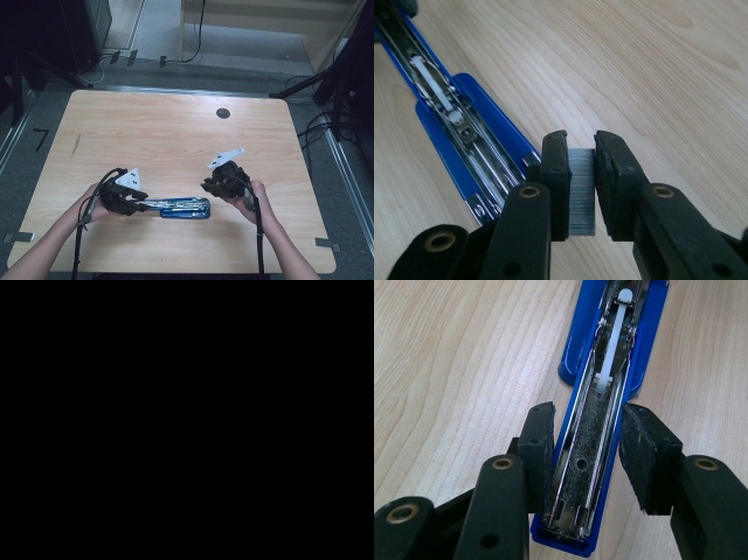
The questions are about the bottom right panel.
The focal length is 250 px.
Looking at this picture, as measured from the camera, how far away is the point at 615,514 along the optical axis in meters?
0.131

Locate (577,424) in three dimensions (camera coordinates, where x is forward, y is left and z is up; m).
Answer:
(0.098, -0.007, -0.002)

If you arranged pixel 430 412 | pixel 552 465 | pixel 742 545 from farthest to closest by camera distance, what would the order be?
pixel 430 412
pixel 552 465
pixel 742 545

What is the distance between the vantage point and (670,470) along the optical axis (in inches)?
2.86

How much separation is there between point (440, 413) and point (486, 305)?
0.256 ft

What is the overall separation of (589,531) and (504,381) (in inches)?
3.86

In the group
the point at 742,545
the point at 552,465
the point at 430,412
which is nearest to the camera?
the point at 742,545

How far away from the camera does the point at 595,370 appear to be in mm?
106

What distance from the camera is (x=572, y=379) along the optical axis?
0.145 meters

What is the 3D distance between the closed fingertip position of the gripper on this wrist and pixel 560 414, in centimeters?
3.5

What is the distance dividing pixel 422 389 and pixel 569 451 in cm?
10.1

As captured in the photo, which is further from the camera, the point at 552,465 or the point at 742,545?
the point at 552,465

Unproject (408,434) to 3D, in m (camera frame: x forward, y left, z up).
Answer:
(0.136, 0.082, -0.008)

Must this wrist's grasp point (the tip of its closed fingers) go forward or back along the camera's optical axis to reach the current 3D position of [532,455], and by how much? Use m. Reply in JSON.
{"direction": "back", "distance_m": 0.039}

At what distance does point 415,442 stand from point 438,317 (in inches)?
3.19

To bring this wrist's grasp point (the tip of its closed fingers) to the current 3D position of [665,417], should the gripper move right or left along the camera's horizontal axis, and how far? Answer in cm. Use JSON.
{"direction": "right", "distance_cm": 5.2}

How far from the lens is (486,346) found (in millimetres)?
156

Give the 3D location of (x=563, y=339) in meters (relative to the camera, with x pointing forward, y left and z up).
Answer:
(0.161, -0.002, 0.052)

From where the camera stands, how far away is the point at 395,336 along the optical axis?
15.4 centimetres

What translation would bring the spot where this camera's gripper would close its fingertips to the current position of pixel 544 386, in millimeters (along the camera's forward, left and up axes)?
(37, 20, 27)

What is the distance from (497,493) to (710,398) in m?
0.146

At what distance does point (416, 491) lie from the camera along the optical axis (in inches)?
5.03

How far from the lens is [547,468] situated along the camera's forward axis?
7.9 cm

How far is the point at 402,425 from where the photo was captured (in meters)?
0.138

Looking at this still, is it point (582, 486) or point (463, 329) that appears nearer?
point (582, 486)
